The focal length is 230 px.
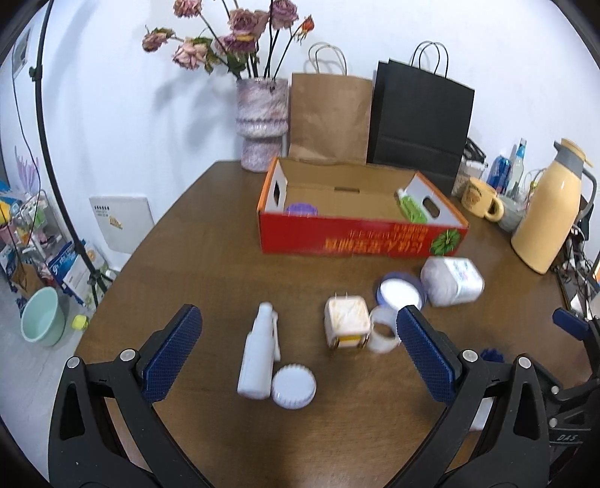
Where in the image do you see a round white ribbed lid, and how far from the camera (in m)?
(293,387), 0.169 m

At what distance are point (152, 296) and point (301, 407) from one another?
0.219 metres

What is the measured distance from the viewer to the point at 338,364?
203mm

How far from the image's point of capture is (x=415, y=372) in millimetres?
190

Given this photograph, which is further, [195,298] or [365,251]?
[365,251]

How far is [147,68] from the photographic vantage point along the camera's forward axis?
0.460m

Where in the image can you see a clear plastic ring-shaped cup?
(383, 332)

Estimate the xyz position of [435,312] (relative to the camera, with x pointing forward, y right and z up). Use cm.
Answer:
(25.2, 17.9, -9.7)

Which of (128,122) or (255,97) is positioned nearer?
(255,97)

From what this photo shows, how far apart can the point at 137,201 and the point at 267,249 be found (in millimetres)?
763

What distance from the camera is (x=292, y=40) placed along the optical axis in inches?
17.21

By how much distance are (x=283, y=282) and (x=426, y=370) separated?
0.750 feet

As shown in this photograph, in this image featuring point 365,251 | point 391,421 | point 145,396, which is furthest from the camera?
point 365,251

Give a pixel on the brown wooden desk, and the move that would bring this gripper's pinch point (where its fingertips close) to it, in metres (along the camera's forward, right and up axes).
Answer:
(210,240), offset (0.213, -0.137, 0.031)

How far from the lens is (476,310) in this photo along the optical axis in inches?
9.88

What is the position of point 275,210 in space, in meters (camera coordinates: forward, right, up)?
(0.360, -0.035, 0.044)

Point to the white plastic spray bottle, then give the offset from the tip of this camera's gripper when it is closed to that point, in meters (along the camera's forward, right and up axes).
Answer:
[259,357], offset (0.051, -0.034, -0.069)

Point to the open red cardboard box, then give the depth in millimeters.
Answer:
[360, 240], 310 millimeters

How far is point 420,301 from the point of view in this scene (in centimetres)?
26.1

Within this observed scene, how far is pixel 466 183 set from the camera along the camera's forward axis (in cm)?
52.4

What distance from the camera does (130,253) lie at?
947 mm

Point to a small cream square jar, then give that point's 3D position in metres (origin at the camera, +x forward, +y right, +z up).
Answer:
[346, 321], at (0.208, 0.046, -0.080)

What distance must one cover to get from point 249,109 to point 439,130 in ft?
1.520
